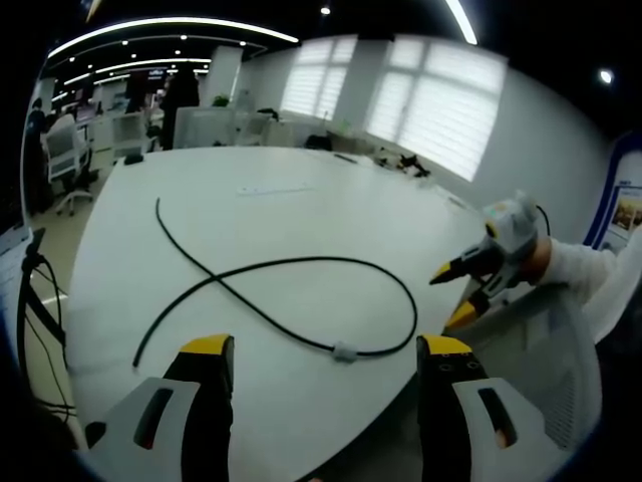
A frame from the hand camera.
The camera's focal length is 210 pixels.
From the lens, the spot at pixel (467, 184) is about 1.9 m away.
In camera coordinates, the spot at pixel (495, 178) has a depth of 1.7 m.
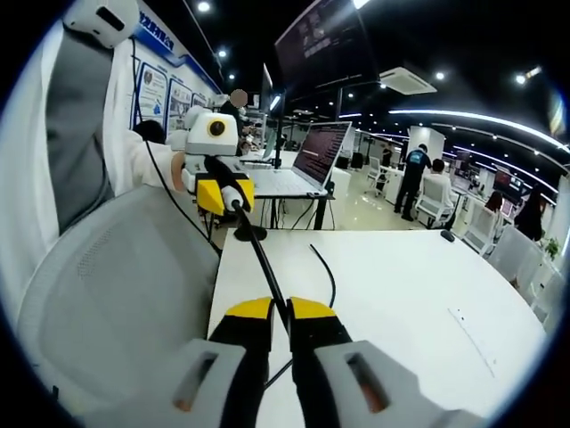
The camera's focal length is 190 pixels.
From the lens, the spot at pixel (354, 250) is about 0.6 m away.
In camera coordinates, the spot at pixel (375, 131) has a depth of 5.0 m.
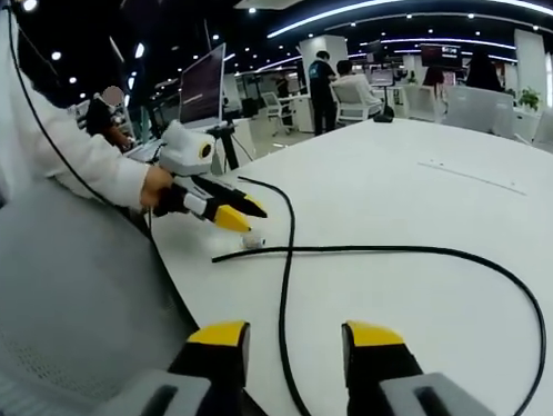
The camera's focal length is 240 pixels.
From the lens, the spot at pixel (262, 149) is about 4.0 m away.
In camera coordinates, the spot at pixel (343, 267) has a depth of 0.3 m.
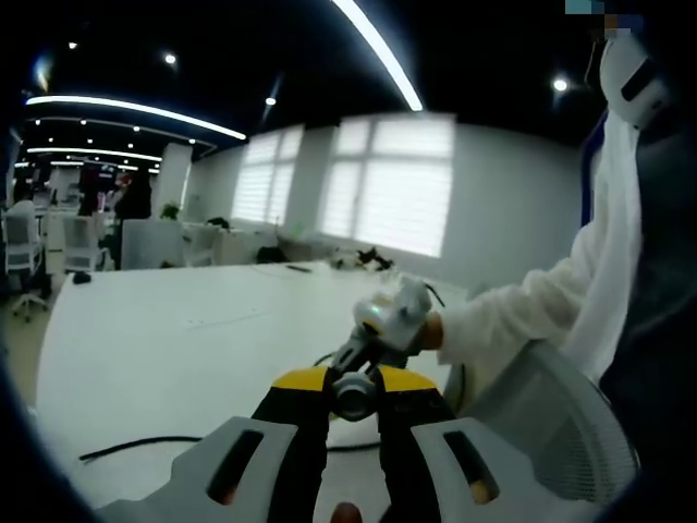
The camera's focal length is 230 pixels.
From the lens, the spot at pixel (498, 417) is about 0.2 m away.
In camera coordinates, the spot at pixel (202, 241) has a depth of 2.1 m.
